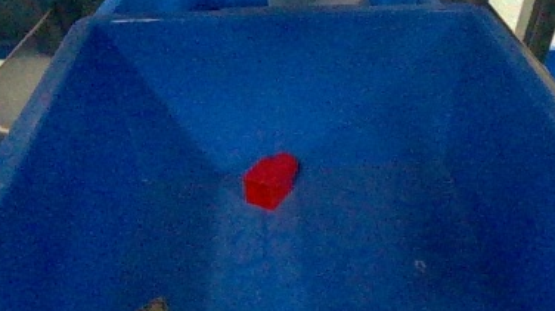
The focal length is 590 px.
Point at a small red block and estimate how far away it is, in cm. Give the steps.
Location: (269, 180)
Edges: (247, 171), (292, 186)
Apparent size = √((292 - 247)² + (186 - 171)²) = 47 px
Actual size ≈ 4.5 cm
Distance = focal length · actual size / apparent size = 590 · 4.5 / 47 = 56.5 cm
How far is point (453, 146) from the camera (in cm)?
59.9
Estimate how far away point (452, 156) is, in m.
0.605
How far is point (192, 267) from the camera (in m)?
0.507
